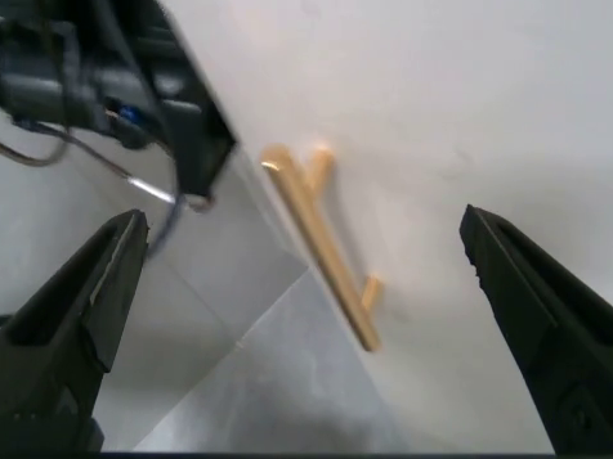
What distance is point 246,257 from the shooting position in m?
0.91

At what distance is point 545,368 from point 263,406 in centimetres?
87.3

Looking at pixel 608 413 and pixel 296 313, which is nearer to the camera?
pixel 608 413

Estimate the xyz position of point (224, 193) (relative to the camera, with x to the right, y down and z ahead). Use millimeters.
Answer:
(-162, -70, 816)

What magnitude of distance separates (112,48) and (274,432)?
2.658ft

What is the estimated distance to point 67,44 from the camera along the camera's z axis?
0.20 meters

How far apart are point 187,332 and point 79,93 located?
76.5cm

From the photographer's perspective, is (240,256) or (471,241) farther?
(240,256)

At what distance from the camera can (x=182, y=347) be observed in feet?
2.99

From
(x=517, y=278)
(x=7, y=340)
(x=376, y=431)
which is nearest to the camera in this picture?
(x=7, y=340)

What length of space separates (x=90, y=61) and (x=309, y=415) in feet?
2.53

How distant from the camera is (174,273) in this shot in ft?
2.67

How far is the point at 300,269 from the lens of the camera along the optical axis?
3.360 feet

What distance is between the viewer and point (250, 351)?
963mm

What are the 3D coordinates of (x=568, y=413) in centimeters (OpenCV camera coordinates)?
(4.9, 3.5, 8.2)

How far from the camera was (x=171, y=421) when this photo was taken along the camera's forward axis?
3.167ft

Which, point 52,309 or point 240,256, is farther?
point 240,256

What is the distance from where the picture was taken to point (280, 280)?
100.3 cm

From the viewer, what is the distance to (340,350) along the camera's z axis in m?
0.86

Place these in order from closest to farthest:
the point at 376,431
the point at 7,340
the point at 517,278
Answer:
the point at 7,340 < the point at 517,278 < the point at 376,431

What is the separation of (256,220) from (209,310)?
0.745ft

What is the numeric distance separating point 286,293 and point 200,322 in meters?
0.21

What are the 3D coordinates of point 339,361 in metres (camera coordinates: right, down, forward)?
(0.064, 0.266, 0.847)
